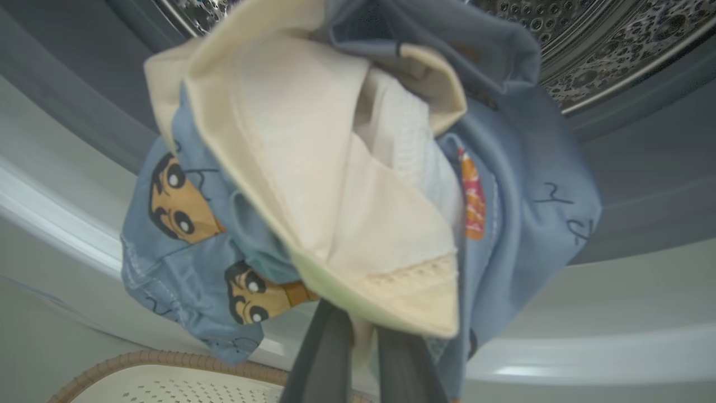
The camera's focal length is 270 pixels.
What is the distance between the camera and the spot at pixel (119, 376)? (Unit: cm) 21.2 cm.
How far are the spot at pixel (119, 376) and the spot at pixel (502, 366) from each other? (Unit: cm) Estimated: 28.5 cm.
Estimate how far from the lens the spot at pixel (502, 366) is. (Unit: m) The depth is 0.152 m.
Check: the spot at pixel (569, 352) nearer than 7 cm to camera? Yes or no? no
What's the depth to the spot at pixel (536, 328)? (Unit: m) About 0.141 m.
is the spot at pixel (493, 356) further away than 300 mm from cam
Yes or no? no
